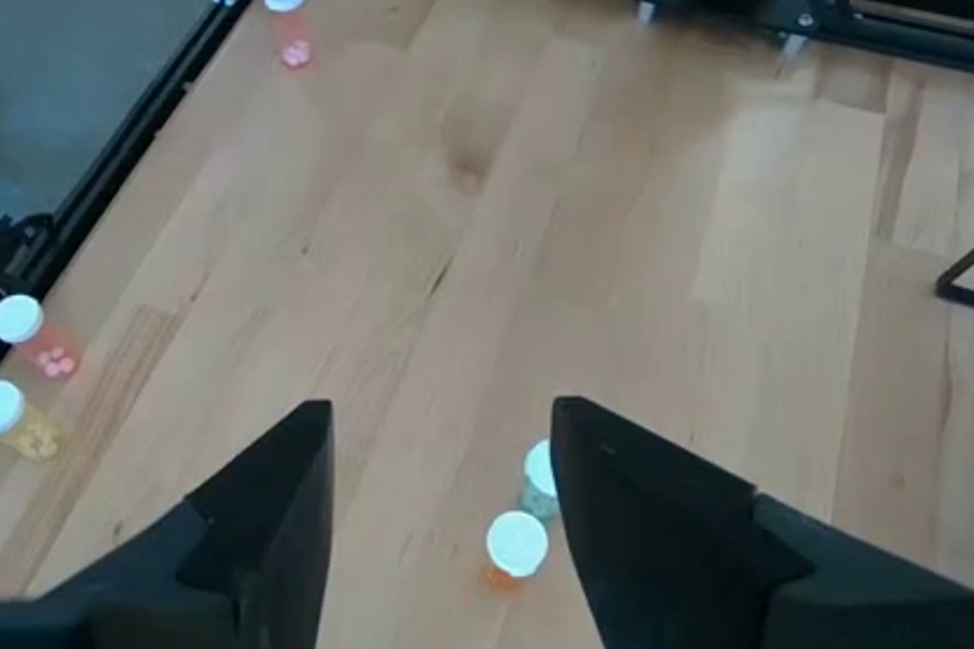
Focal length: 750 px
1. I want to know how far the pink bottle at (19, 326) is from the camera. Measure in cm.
40.8 cm
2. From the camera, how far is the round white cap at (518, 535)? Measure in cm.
33.2 cm
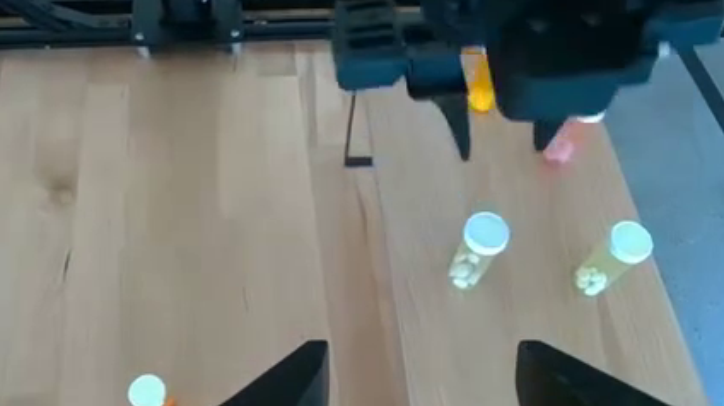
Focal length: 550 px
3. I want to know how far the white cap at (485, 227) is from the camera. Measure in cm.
32.8 cm
